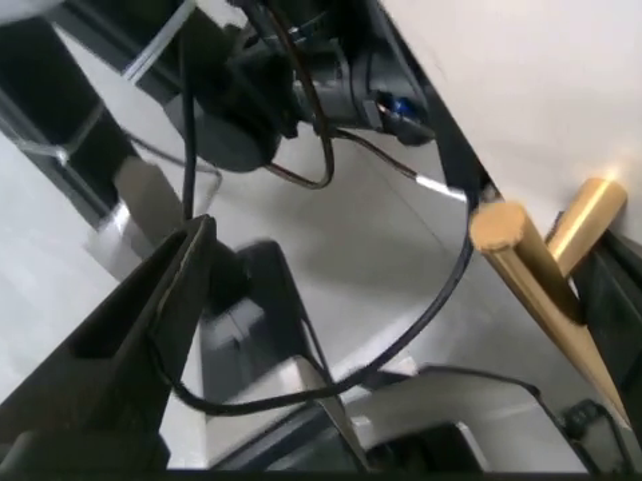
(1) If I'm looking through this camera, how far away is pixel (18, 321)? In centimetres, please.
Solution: 60.4
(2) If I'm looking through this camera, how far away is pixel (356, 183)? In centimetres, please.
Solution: 69.4
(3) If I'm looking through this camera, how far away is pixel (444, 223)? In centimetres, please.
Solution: 77.9
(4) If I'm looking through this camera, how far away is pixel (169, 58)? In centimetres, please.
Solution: 27.3
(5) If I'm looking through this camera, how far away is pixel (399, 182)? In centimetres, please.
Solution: 71.0
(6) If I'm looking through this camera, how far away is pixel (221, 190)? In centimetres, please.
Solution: 65.5
